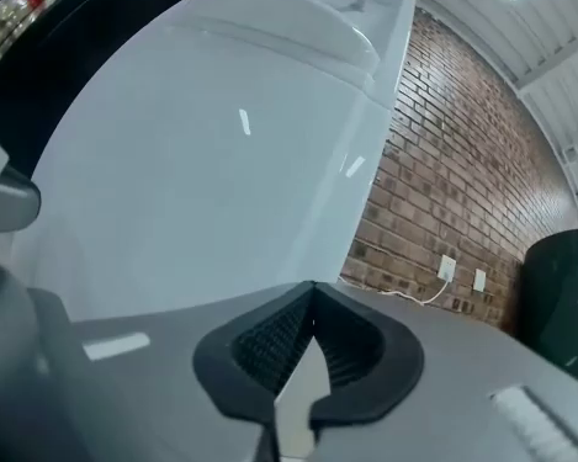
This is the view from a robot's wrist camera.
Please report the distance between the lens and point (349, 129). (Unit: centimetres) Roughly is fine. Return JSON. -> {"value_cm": 11}
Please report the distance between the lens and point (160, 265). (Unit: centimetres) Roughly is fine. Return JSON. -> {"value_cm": 11}
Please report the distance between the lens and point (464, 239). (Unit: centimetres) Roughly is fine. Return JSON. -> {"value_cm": 57}
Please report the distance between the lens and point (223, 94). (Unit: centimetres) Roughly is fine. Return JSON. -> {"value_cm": 11}
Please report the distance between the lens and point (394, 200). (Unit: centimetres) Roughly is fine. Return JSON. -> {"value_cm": 54}
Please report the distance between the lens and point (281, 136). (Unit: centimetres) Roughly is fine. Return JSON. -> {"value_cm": 11}
